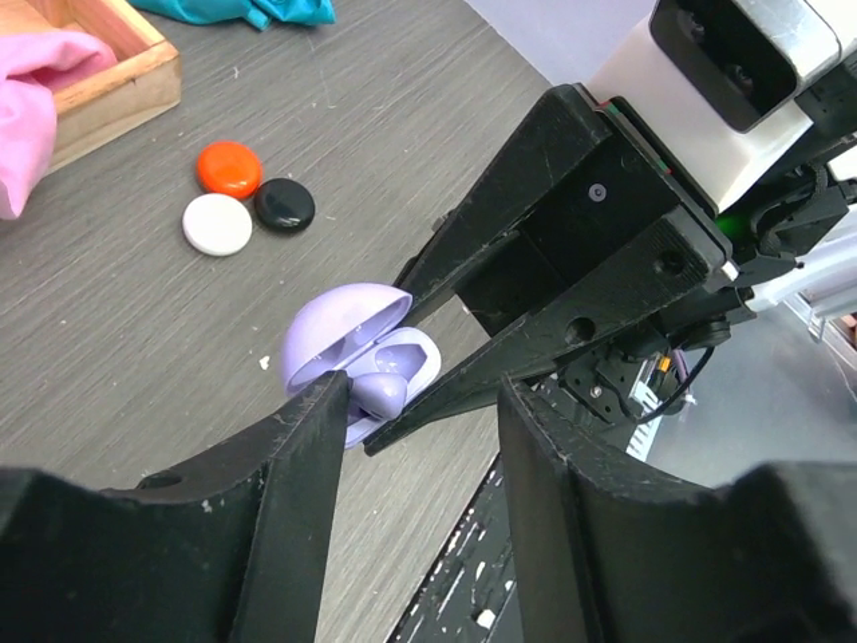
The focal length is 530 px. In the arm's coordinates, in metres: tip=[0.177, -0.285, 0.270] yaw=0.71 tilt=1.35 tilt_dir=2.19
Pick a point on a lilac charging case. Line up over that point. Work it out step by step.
Lilac charging case: pixel (343, 331)
Where the gripper would land: (408, 392)
Gap right in the image ~ -0.025 m
Gap up in the image ~ 0.009 m
Image right, in the arm's axes = (cos(yaw), sin(yaw)) = (cos(0.71), sin(0.71)) = (0.758, 0.652)
Image up, in the arm's axes = (-sin(yaw), cos(yaw)) = (-0.652, 0.758)
Move = gap right * image right + gap up * image up = -0.025 * (0.758, 0.652) + 0.009 * (-0.652, 0.758) = (-0.025, -0.009) m
New position = tip + move = (0.177, -0.285) + (-0.025, -0.009) = (0.152, -0.294) m
Length of the move = sqrt((-0.025)**2 + (-0.009)**2) = 0.027 m
Lined up already (within 0.02 m)? 0.027 >= 0.02, so no
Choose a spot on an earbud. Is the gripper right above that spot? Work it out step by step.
Earbud: pixel (379, 394)
Where the gripper would land: (408, 392)
Gap right in the image ~ -0.010 m
Gap up in the image ~ -0.002 m
Image right, in the arm's axes = (cos(yaw), sin(yaw)) = (cos(0.71), sin(0.71)) = (0.758, 0.652)
Image up, in the arm's axes = (-sin(yaw), cos(yaw)) = (-0.652, 0.758)
Move = gap right * image right + gap up * image up = -0.010 * (0.758, 0.652) + (-0.002) * (-0.652, 0.758) = (-0.006, -0.008) m
New position = tip + move = (0.177, -0.285) + (-0.006, -0.008) = (0.171, -0.293) m
Length of the move = sqrt((-0.006)**2 + (-0.008)**2) = 0.010 m
Lined up (within 0.02 m)? 0.010 < 0.02, so yes
